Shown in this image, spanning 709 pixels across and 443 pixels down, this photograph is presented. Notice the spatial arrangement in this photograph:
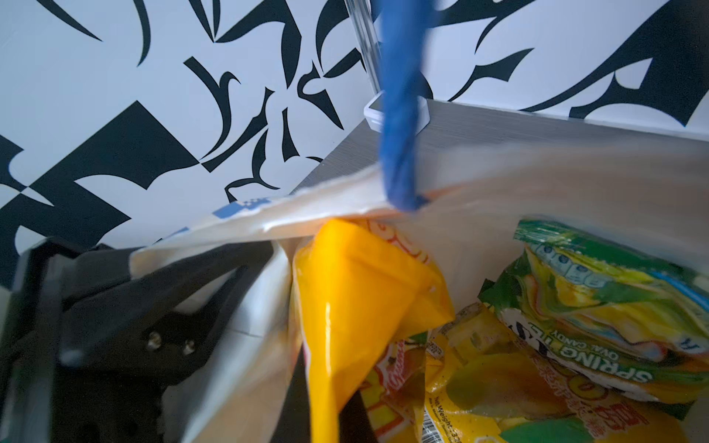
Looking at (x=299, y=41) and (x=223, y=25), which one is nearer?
(x=223, y=25)

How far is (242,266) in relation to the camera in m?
0.131

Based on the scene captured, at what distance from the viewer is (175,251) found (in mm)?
115

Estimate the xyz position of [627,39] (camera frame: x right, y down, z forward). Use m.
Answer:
(0.356, -0.213, 0.307)

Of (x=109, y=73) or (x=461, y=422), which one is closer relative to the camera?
(x=461, y=422)

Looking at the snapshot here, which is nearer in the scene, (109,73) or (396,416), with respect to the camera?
(396,416)

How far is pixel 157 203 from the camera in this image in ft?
1.652

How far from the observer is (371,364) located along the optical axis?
7.3 cm

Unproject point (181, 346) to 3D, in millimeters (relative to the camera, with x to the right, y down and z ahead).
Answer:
(-77, 56, 122)

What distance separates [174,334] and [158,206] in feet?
1.611

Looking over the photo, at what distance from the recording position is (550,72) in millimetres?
384

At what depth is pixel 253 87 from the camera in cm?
51.8

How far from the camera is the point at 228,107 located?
508 millimetres

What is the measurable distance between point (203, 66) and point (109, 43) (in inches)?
5.03

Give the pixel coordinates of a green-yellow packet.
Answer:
(613,307)

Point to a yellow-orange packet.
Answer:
(346, 299)

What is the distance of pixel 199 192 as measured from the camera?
0.542m

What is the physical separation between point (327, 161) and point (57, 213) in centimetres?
49.9

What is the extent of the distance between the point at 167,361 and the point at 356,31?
0.687 metres
